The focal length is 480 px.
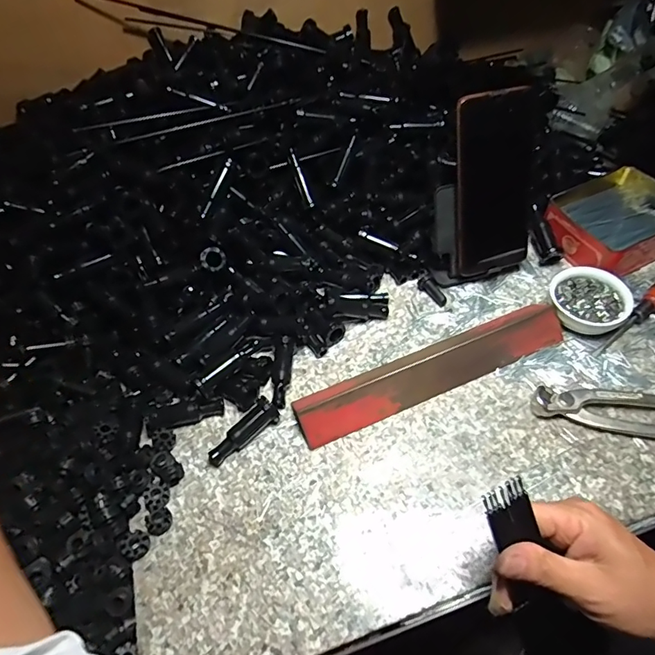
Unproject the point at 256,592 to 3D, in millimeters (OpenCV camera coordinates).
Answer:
(-51, 191, 349)

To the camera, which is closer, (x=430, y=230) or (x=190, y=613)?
(x=190, y=613)

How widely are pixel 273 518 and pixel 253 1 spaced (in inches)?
21.37

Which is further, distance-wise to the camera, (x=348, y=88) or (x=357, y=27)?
(x=357, y=27)

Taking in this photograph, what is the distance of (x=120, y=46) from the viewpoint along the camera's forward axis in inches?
21.85

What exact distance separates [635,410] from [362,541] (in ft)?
0.848

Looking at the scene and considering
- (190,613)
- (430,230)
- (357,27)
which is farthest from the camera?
(357,27)

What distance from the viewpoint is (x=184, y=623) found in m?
0.342

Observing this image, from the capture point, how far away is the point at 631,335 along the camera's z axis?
0.454 metres

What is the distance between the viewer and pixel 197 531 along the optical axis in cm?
37.9

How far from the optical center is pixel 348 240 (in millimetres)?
514

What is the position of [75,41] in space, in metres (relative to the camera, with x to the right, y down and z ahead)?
(-0.277, -0.315, 0.540)

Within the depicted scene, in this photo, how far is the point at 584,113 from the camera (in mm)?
606

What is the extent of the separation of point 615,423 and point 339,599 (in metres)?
0.267

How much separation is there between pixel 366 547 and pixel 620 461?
0.713 feet

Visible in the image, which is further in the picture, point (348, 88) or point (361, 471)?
point (348, 88)

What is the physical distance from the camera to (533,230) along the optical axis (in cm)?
52.2

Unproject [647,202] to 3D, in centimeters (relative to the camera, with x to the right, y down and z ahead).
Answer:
(35.8, -14.0, 52.4)

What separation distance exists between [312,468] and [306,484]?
1.4cm

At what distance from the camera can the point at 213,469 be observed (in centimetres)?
40.8

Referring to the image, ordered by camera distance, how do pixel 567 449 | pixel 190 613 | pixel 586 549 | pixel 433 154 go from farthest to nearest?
pixel 433 154 → pixel 567 449 → pixel 190 613 → pixel 586 549

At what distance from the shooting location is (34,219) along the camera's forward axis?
0.467 metres

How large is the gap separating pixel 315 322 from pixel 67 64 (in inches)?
16.34
